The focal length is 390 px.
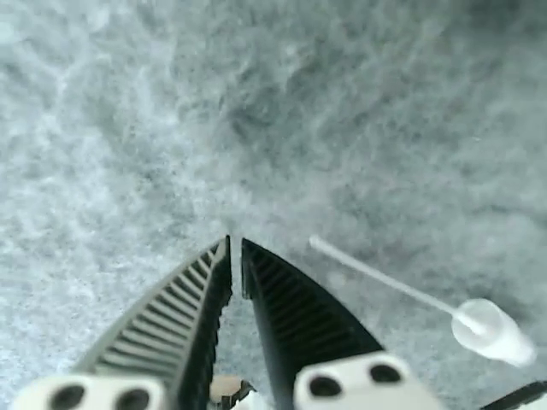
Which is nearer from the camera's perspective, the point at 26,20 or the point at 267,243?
the point at 26,20

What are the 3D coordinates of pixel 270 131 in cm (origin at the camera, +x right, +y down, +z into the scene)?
(0.1, -2.1, 11.4)

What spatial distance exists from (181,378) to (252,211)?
6.7 cm

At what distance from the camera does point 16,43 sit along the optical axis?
103 mm

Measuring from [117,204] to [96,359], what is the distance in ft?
0.22

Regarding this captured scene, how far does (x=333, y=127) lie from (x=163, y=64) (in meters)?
0.05

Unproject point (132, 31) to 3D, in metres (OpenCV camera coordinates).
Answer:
(-0.034, -0.043, 0.098)

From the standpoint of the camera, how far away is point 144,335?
0.300 feet

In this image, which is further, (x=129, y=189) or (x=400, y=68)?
(x=129, y=189)

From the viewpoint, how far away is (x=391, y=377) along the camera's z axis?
0.07 metres

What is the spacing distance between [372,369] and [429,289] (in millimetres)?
94

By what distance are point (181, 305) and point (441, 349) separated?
147 millimetres

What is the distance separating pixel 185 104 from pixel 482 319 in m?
0.15

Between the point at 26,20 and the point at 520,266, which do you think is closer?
the point at 26,20

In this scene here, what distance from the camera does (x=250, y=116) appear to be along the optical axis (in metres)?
0.11

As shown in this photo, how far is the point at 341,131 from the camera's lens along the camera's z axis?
0.367 feet

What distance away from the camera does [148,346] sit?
88 mm

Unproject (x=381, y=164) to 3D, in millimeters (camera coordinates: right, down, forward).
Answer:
(35, -12, 118)

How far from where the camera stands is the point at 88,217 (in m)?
0.15

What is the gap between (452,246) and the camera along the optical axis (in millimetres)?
140

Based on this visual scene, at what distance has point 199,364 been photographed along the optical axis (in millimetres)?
89
